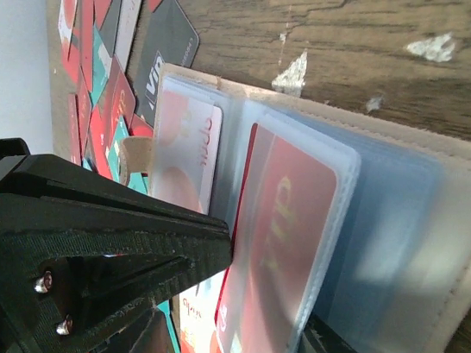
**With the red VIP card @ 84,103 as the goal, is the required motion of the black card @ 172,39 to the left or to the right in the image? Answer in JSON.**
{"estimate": "left"}

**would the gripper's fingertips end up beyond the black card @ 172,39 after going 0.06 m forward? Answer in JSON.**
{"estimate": false}

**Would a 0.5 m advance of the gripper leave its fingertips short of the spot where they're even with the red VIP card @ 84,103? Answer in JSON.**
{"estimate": false}

